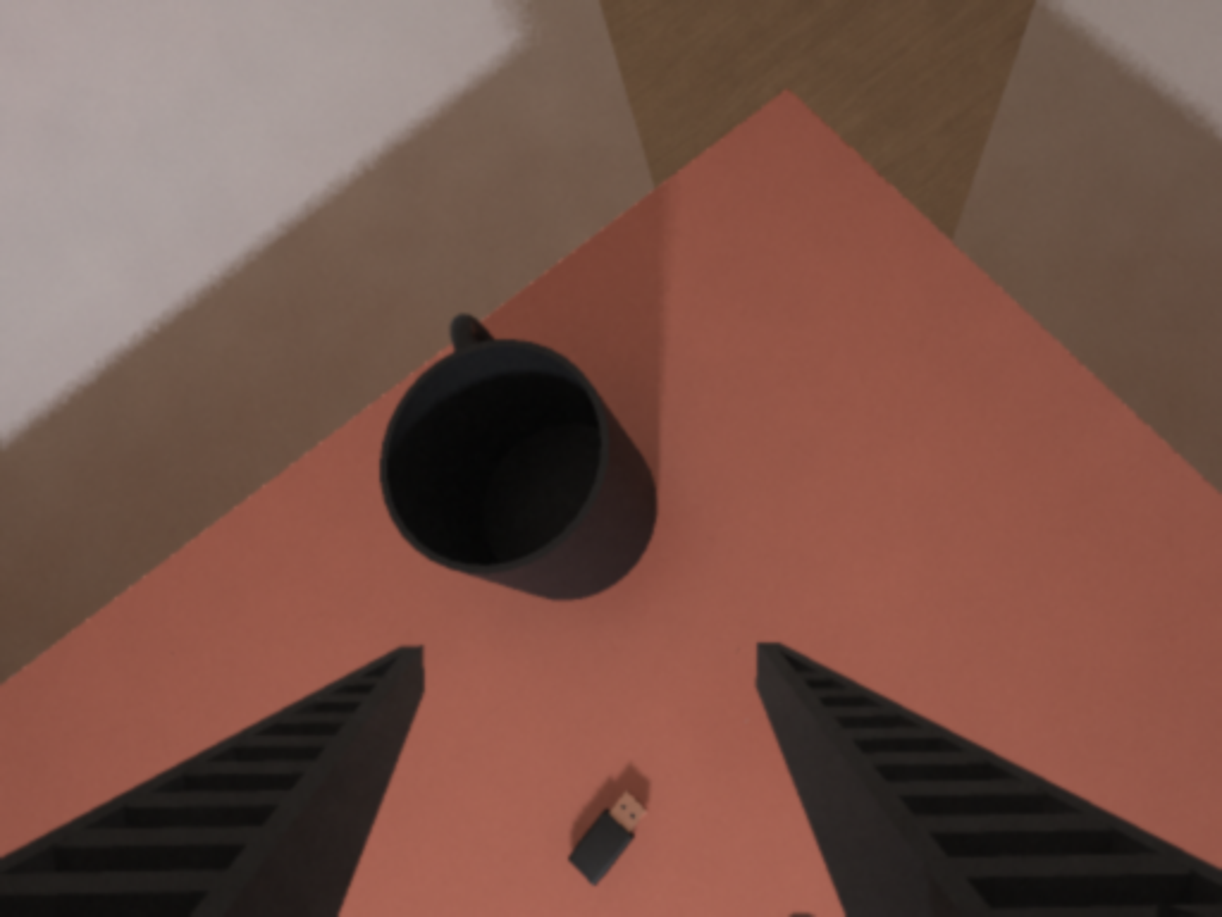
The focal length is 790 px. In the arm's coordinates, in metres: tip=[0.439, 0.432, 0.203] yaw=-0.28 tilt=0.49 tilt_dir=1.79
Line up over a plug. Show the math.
Plug: at (607, 839)
Where the gripper would land: (705, 673)
Gap right in the picture ≈ -0.045 m
Gap up in the picture ≈ -0.068 m
Picture right, in the arm's axes = (cos(yaw), sin(yaw)) = (cos(-0.28), sin(-0.28)) = (0.961, -0.276)
Picture up, in the arm's axes = (-sin(yaw), cos(yaw)) = (0.276, 0.961)
Move = gap right * picture right + gap up * picture up = -0.045 * (0.961, -0.276) + (-0.068) * (0.276, 0.961) = (-0.062, -0.053) m
Goal = tip + move = (0.439, 0.432) + (-0.062, -0.053) = (0.377, 0.379) m
Length of the move = sqrt((-0.062)^2 + (-0.053)^2) = 0.082 m
Lined up before the move (within 0.02 m)? 0.082 >= 0.02, so no
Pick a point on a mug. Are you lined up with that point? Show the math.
Mug: at (516, 471)
Where the gripper would land: (705, 673)
Gap right in the picture ≈ -0.091 m
Gap up in the picture ≈ 0.101 m
Picture right, in the arm's axes = (cos(yaw), sin(yaw)) = (cos(-0.28), sin(-0.28)) = (0.961, -0.276)
Picture up, in the arm's axes = (-sin(yaw), cos(yaw)) = (0.276, 0.961)
Move = gap right * picture right + gap up * picture up = -0.091 * (0.961, -0.276) + 0.101 * (0.276, 0.961) = (-0.060, 0.122) m
Goal = tip + move = (0.439, 0.432) + (-0.060, 0.122) = (0.379, 0.554) m
Length of the move = sqrt((-0.060)^2 + 0.122^2) = 0.136 m
Lined up (within 0.02 m)? 0.136 >= 0.02, so no
